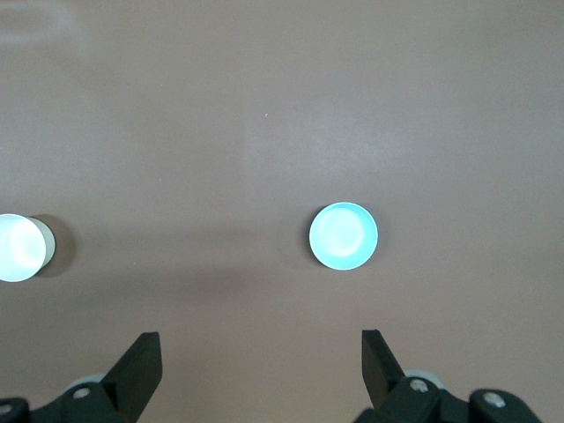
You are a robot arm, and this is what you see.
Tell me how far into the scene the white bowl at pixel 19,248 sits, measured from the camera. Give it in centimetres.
approx. 60.3 cm
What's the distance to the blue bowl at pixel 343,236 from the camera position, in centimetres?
approx. 63.6 cm
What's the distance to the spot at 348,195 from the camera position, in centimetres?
approx. 63.5 cm
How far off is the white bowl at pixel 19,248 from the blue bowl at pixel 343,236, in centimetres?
approx. 58.3 cm
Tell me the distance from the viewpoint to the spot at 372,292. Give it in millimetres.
approx. 653 mm
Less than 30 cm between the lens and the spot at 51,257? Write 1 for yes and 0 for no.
0
